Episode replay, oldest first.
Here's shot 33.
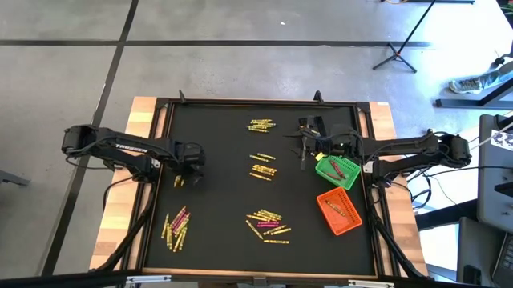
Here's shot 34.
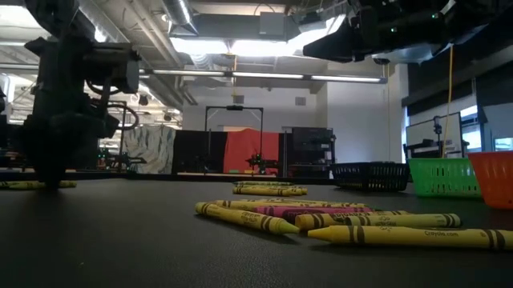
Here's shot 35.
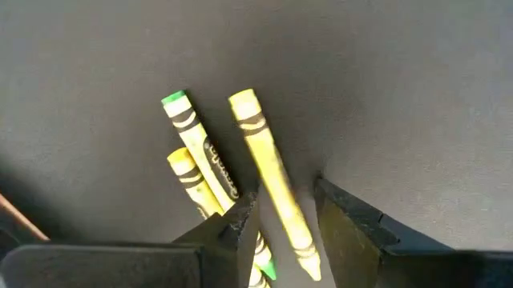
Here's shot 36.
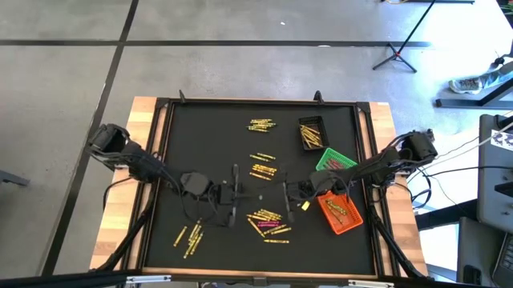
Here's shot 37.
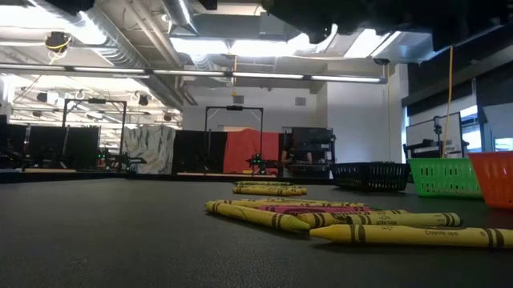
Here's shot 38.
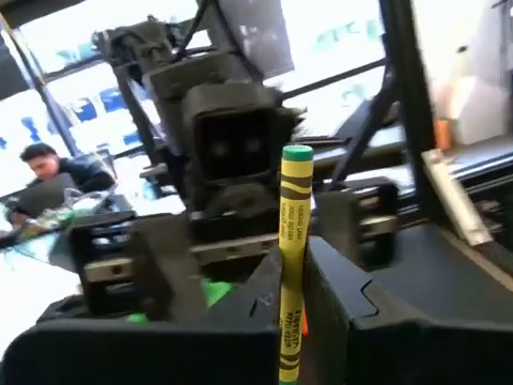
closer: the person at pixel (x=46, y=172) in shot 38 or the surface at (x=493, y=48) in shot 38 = The person at pixel (x=46, y=172) in shot 38
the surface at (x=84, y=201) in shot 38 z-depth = 1983 millimetres
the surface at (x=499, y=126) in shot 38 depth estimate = 2835 millimetres
